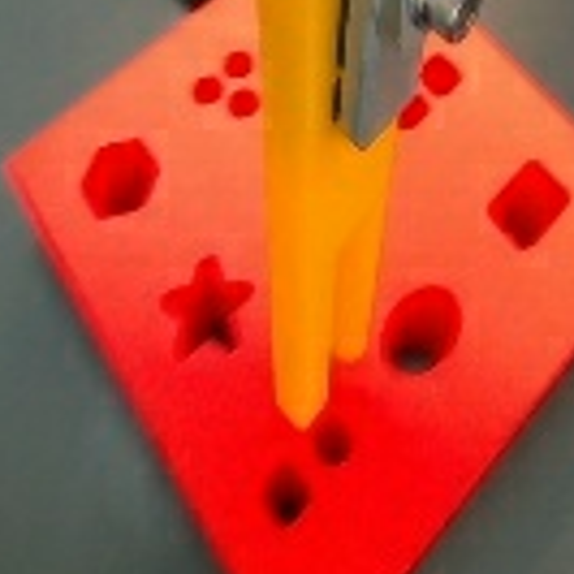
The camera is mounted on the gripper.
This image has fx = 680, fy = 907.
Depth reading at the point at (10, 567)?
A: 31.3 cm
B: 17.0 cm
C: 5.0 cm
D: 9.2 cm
A

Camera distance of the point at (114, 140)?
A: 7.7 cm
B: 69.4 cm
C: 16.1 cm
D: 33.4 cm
D

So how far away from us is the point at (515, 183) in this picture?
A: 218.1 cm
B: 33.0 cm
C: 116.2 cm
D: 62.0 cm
B

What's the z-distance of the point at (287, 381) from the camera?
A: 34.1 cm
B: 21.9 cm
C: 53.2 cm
B

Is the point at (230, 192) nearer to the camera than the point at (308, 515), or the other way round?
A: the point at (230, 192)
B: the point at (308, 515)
B

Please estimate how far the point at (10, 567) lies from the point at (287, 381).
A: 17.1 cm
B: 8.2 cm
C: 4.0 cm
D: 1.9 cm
A

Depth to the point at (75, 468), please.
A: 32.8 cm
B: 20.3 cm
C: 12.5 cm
A

